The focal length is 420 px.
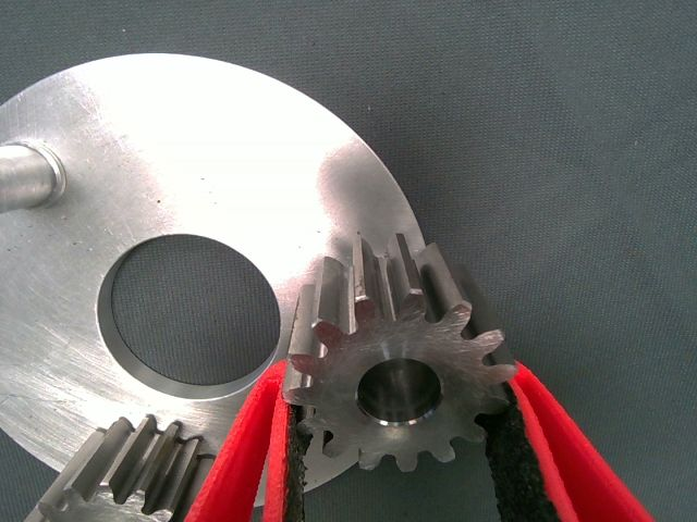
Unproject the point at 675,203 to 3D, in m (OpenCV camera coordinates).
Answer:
(0.092, -0.019, 0.118)

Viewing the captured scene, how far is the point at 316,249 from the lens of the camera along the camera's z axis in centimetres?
11.0

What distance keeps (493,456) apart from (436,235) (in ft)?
0.194

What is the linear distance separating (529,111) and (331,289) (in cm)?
7.3

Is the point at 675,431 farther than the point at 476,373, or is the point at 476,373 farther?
the point at 675,431

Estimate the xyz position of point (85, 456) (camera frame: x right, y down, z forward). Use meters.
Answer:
(-0.073, 0.052, 0.114)

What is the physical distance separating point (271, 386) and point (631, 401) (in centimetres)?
12.5

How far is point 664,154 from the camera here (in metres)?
0.113

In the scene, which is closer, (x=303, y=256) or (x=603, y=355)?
(x=303, y=256)

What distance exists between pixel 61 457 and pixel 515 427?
132mm

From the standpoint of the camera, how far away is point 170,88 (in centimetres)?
9.7

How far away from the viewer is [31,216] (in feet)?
0.340

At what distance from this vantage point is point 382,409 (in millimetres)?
79

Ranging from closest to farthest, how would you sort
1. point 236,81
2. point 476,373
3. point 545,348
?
point 476,373
point 236,81
point 545,348

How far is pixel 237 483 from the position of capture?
66 millimetres

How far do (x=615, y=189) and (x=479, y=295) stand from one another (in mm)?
67

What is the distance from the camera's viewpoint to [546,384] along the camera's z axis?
135 mm

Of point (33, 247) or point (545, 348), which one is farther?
point (545, 348)

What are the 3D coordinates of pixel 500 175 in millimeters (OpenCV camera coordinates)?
(40, -25, 113)

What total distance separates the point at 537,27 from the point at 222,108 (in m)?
0.079

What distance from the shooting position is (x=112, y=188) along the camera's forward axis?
0.103 meters

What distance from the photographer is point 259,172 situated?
0.339ft

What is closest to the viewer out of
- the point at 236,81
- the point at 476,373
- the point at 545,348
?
the point at 476,373
